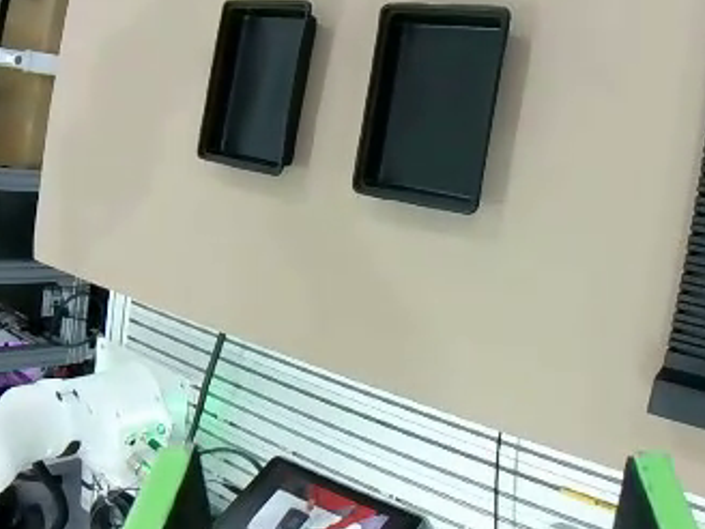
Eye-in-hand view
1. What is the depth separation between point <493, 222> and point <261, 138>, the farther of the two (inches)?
~6.6 inches
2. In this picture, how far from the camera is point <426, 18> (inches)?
~28.3 inches
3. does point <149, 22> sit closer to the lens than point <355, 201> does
no
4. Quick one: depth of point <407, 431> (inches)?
~35.9 inches
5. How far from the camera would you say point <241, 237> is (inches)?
~34.9 inches
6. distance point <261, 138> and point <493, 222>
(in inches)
~12.0 inches
